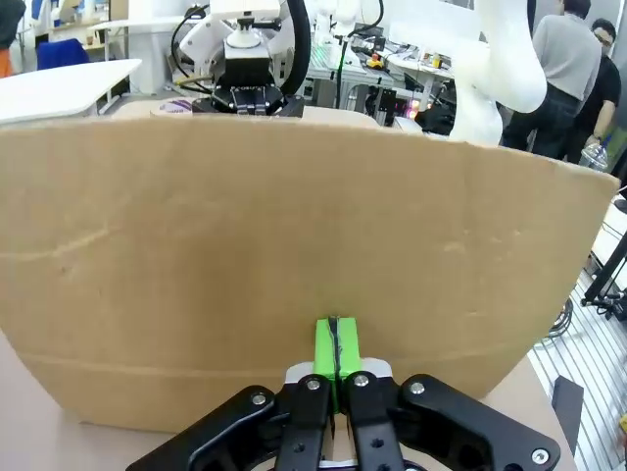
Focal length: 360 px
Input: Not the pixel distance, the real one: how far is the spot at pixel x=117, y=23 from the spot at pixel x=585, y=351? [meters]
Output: Somewhere around 3.547 m.
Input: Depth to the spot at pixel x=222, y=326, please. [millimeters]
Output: That's 146 mm.
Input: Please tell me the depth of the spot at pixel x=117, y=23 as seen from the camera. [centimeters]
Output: Roughly 233.7 cm.
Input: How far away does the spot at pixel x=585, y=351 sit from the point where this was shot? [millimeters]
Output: About 514 mm from the camera.
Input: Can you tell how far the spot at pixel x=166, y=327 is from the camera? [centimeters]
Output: It's about 14.3 cm away.
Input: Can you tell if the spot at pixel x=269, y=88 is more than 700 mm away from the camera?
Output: no
